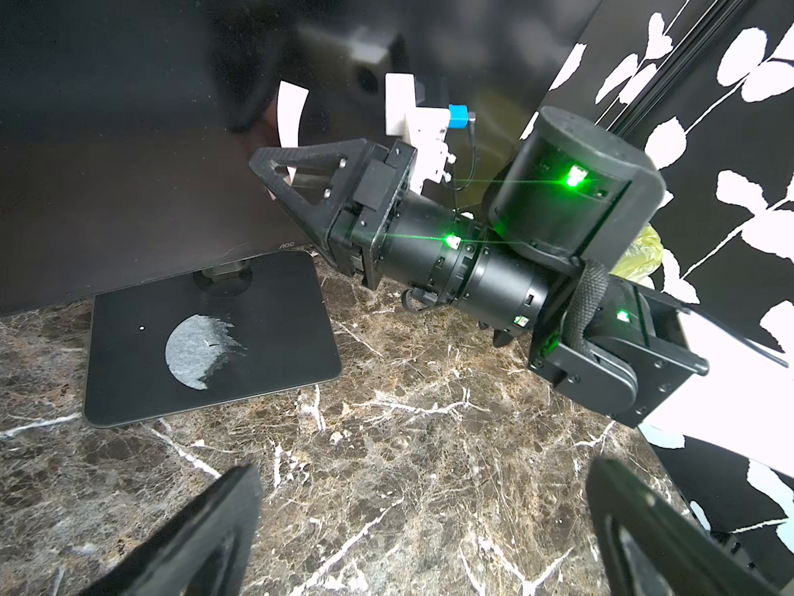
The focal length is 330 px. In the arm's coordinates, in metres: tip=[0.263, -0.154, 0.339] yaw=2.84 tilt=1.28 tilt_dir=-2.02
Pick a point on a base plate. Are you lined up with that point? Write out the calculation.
Base plate: pixel (277, 309)
Where the gripper would land if lowered vertically: (265, 588)
Offset right in the image ≈ -0.070 m (measured parallel to the ground, though from here the point appears right of the landing spot)
Offset up in the image ≈ 0.276 m
Image right, in the arm's axes = (cos(yaw), sin(yaw)) = (cos(2.84), sin(2.84)) = (-0.955, 0.297)
Image up, in the arm's axes = (-sin(yaw), cos(yaw)) = (-0.297, -0.955)
Move = offset right * image right + offset up * image up = -0.070 * (-0.955, 0.297) + 0.276 * (-0.297, -0.955) = (-0.015, -0.284) m
Goal = tip + move = (0.263, -0.154) + (-0.015, -0.284) = (0.248, -0.438) m
Distance to move = sqrt((-0.015)^2 + (-0.284)^2) = 0.284 m
Lined up (within 0.02 m)? 0.284 >= 0.02, so no
